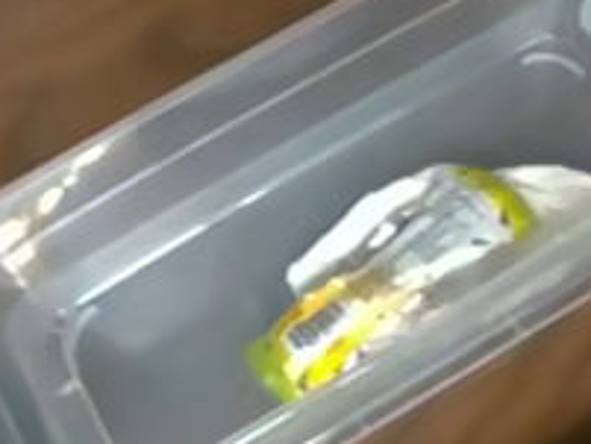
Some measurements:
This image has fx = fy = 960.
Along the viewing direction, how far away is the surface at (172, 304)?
0.470 m
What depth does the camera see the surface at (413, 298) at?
0.407 m
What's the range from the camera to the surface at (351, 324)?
0.410 m
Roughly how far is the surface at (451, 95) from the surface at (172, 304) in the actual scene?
0.166 m
